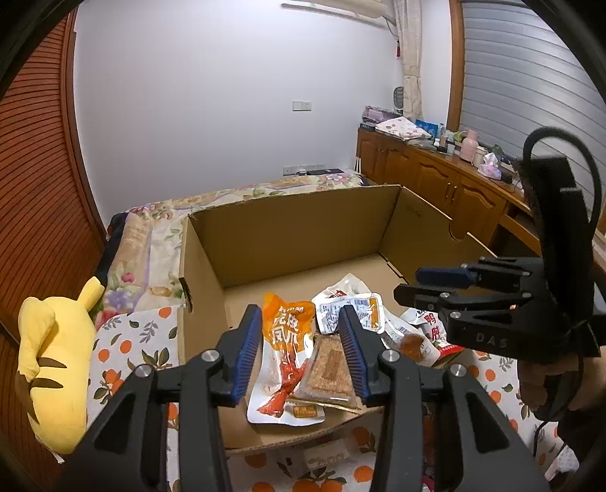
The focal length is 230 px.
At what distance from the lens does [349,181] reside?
1350 mm

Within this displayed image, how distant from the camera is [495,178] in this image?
1.002 meters

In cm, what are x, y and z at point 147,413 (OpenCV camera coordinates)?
(-4.6, 4.9, 4.5)

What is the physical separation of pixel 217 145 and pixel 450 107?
6.309 ft

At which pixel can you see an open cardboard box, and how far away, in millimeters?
(295, 235), 306 millimeters

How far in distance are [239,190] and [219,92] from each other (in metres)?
0.936

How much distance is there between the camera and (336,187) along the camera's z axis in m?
1.274

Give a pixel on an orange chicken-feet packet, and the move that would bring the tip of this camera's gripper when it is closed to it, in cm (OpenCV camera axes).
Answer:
(286, 333), offset (-1.6, 5.5, 11.1)

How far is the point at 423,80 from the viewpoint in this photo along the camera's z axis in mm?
1423

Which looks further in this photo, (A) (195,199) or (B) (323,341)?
(A) (195,199)

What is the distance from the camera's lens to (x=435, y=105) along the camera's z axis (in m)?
1.439

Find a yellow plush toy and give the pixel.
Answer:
(57, 363)

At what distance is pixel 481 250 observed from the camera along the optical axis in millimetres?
209

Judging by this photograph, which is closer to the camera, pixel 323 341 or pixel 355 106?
pixel 323 341

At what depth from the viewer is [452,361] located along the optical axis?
0.728ft

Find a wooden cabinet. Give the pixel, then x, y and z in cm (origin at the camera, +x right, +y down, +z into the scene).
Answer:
[436,182], at (90.7, -46.3, 132.8)

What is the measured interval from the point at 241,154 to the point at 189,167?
45.0 centimetres

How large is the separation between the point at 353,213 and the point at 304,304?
0.142 meters

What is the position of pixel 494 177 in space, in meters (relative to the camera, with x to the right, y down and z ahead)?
(1.173, -0.447, 0.998)

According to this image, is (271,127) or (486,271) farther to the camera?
(271,127)

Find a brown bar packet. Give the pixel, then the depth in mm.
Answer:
[331, 369], 200 mm

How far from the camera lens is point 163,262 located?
73.9 cm
